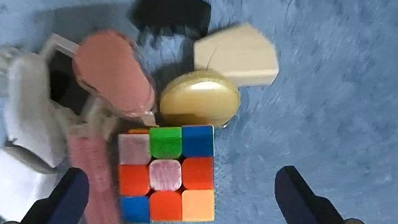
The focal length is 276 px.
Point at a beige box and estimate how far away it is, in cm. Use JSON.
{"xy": [236, 56], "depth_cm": 18.7}
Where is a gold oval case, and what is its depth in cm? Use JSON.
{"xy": [199, 100], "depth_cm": 17.2}
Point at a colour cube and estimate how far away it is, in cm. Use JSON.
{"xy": [167, 173], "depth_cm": 14.7}
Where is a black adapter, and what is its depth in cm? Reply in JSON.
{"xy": [172, 9], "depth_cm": 20.1}
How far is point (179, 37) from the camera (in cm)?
21.8
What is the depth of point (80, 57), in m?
0.184
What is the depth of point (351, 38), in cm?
20.4
